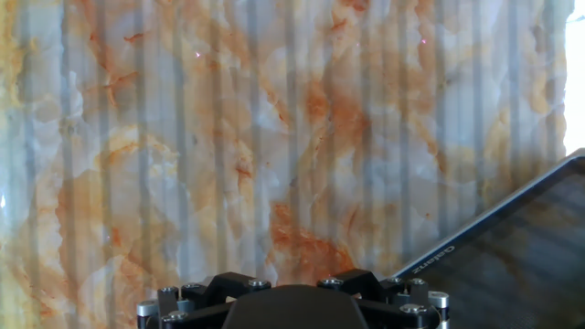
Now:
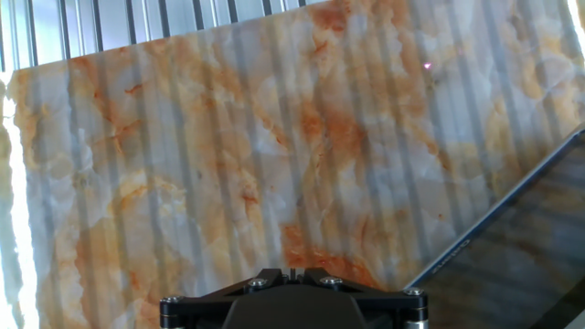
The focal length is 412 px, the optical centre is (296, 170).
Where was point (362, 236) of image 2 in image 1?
[349, 224]
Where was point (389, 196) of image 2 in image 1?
[382, 189]
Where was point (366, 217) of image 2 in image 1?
[356, 207]
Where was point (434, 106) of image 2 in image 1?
[442, 106]
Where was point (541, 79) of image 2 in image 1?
[549, 95]
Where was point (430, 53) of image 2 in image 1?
[447, 50]
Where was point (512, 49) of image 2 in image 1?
[528, 60]
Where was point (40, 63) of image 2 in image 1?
out of view
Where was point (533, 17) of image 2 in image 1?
[555, 31]
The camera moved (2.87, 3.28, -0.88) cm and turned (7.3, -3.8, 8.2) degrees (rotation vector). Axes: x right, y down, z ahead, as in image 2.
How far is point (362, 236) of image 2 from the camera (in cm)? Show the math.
Same point in image 1: (349, 224)
Lens distortion: small
Without the rotation = (349, 224) rotated by (-7.3, 3.8, -8.2) degrees = (390, 269)
Shift in y = 269 - 236 = 33 px
Pixels from centre = 269 - 170 = 99 px
Depth = (focal length * move down - pixels from centre * move ahead) / shift = (412 * 3.28 - 99 * (-0.88)) / 33 = (1351.36 - (-87.12)) / 33 = 1438.48 / 33 = 43.6 cm
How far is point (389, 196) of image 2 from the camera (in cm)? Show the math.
Same point in image 1: (382, 189)
Lens distortion: small
Without the rotation = (382, 189) rotated by (-7.3, 3.8, -8.2) degrees = (418, 228)
Shift in y = 228 - 196 = 32 px
Pixels from centre = 228 - 170 = 58 px
Depth = (focal length * move down - pixels from centre * move ahead) / shift = (412 * 3.28 - 58 * (-0.88)) / 32 = (1351.36 - (-51.04)) / 32 = 1402.4 / 32 = 43.8 cm
